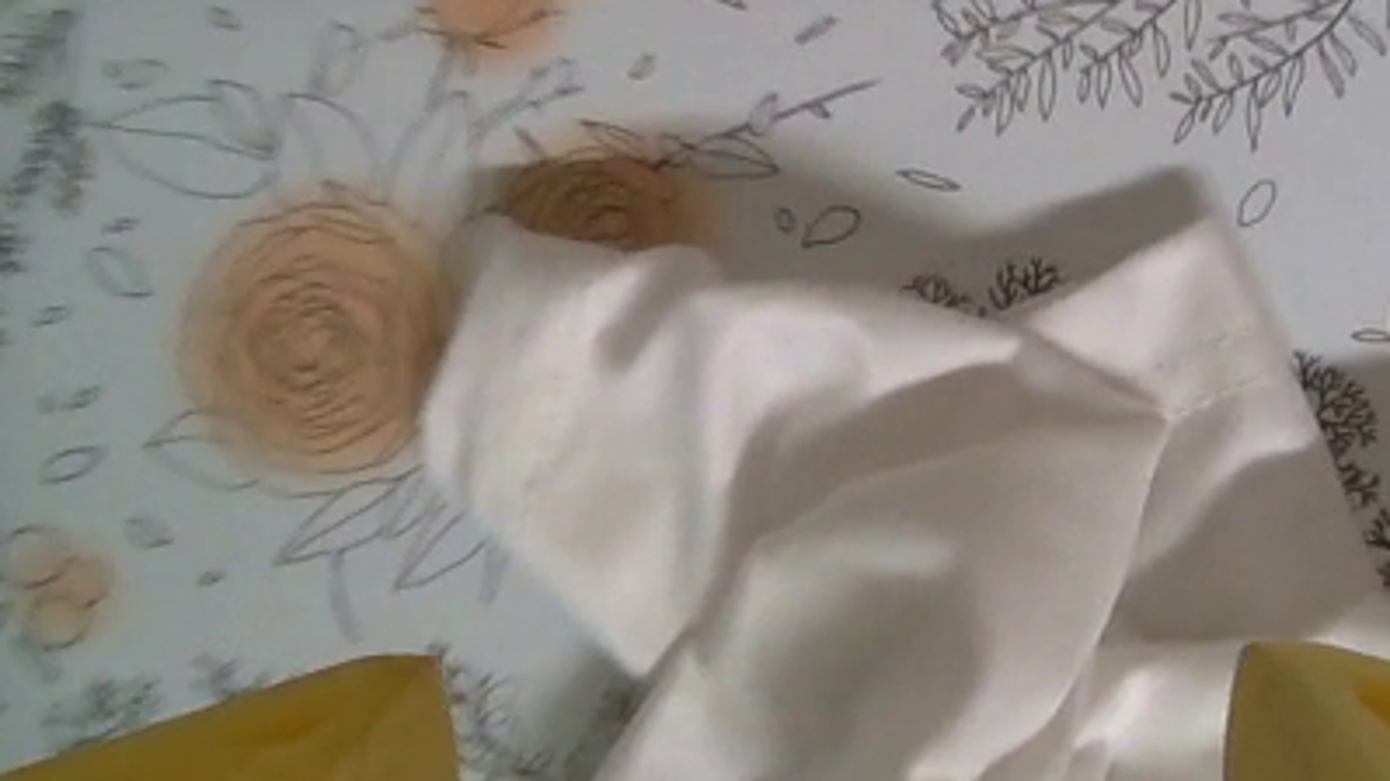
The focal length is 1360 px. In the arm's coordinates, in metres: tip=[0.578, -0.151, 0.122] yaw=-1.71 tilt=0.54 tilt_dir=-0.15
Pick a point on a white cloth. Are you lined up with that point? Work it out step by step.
White cloth: at (931, 573)
Spot straight below the gripper: (837, 541)
Error right in the image ≈ 0.012 m
Error up in the image ≈ -0.004 m
Image right, in the arm's axes = (cos(yaw), sin(yaw)) = (cos(-1.71), sin(-1.71)) = (-0.139, -0.990)
Image up, in the arm's axes = (-sin(yaw), cos(yaw)) = (0.990, -0.139)
Move = error right × image right + error up × image up = 0.012 × (-0.139, -0.990) + (-0.004) × (0.990, -0.139) = (-0.006, -0.011) m
Target = tip + move = (0.578, -0.151) + (-0.006, -0.011) = (0.572, -0.162) m
Distance to move = √((-0.006)² + (-0.011)²) = 0.013 m
Lined up (within 0.02 m)? 0.013 < 0.02, so yes
